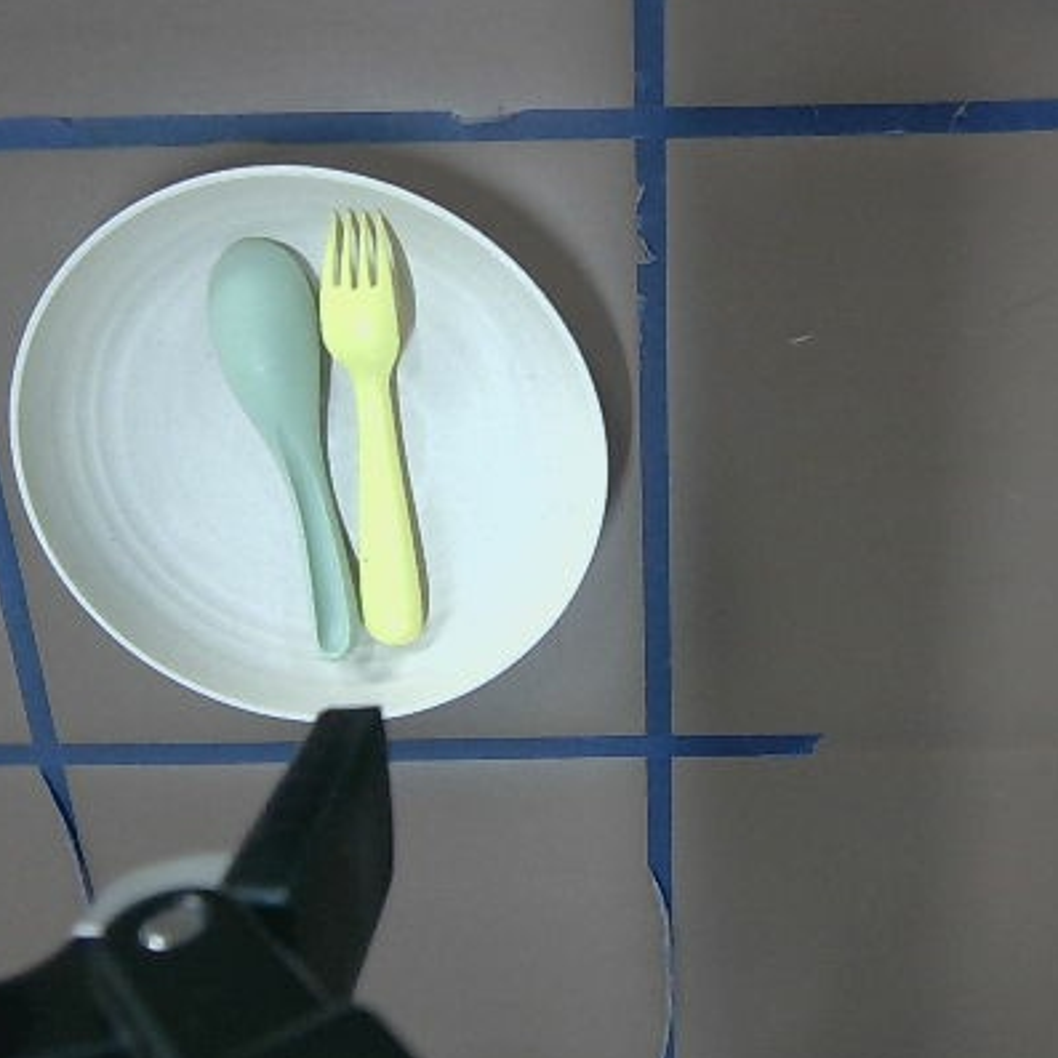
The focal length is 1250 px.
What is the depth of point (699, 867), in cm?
50.2
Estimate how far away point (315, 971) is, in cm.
11.1
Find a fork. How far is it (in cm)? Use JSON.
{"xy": [377, 459], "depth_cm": 42.7}
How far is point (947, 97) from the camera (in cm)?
39.6
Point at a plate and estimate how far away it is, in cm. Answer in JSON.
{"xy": [145, 459], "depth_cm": 43.3}
